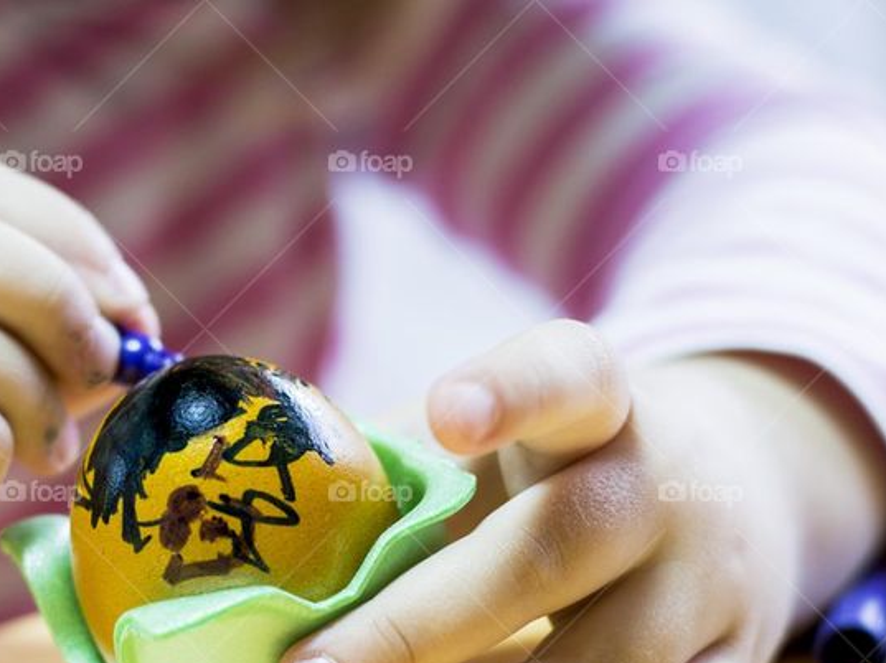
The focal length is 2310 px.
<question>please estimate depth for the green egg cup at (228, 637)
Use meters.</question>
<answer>0.317 meters.</answer>
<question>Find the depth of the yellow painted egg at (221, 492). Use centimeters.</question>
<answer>32.1 centimeters.</answer>
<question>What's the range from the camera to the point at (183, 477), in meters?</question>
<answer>0.322 meters.</answer>
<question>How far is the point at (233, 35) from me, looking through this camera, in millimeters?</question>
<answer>550 millimeters.</answer>
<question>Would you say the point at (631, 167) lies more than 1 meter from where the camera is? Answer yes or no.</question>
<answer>No.</answer>
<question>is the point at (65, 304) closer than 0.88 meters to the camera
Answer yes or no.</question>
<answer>Yes.</answer>
